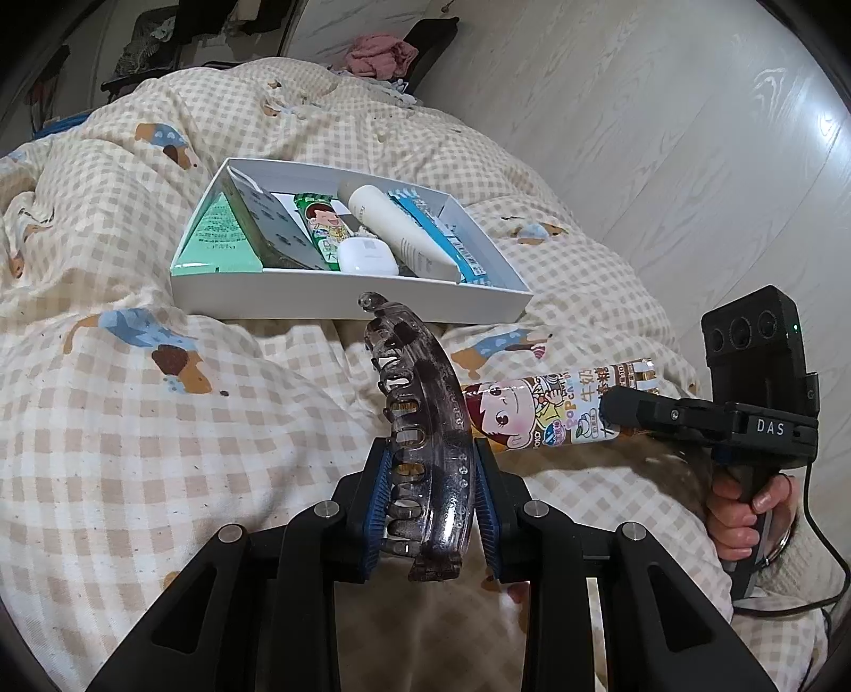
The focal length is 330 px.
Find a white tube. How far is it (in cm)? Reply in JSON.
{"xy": [397, 224], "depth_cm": 24.7}
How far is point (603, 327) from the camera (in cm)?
25.8
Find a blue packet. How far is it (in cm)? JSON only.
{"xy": [452, 240], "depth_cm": 28.8}
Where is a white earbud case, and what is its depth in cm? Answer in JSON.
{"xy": [367, 256], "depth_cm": 23.0}
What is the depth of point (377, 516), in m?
0.083
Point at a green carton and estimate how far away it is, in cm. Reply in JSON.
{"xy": [218, 235], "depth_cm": 16.1}
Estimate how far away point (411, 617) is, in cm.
8.3
